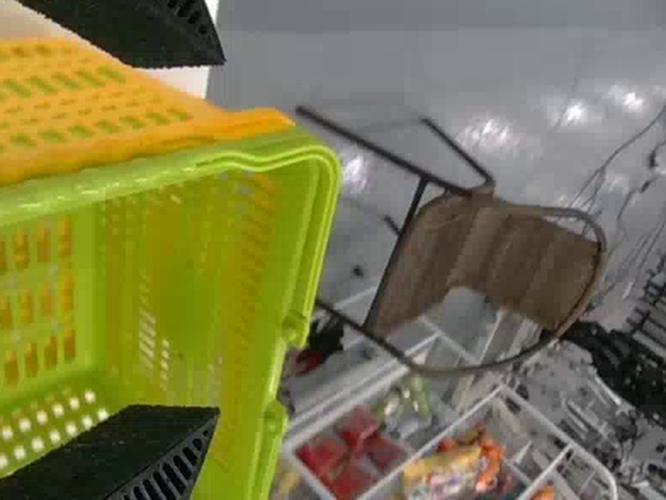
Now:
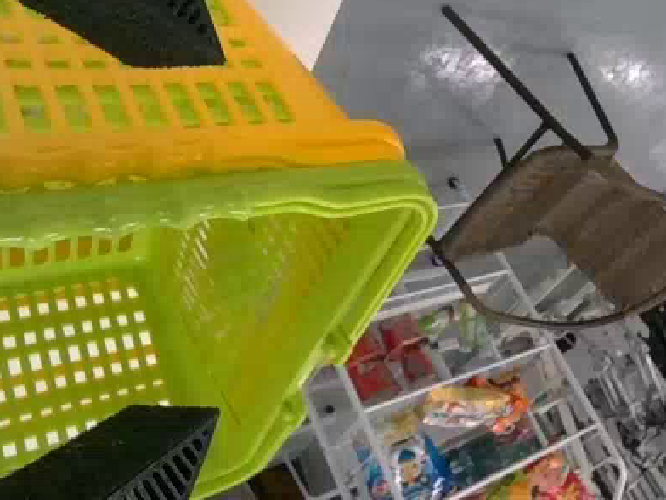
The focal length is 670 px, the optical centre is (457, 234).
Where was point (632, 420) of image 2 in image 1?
[606, 442]
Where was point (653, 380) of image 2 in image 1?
[611, 398]
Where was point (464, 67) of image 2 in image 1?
hidden
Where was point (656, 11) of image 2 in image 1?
[486, 60]
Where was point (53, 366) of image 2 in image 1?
hidden
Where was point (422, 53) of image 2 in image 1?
hidden
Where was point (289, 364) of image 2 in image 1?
[258, 372]
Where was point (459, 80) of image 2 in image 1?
hidden
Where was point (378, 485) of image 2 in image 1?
out of view
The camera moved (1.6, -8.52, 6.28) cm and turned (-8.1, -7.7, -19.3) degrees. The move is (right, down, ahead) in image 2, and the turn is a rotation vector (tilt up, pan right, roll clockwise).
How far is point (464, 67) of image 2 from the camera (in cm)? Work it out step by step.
Match in image 1: hidden, so can't triangulate
Depth by eye ≈ 178.8 cm
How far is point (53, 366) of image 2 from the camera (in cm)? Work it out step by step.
Match in image 1: hidden, so can't triangulate
Depth by eye ≈ 46.1 cm
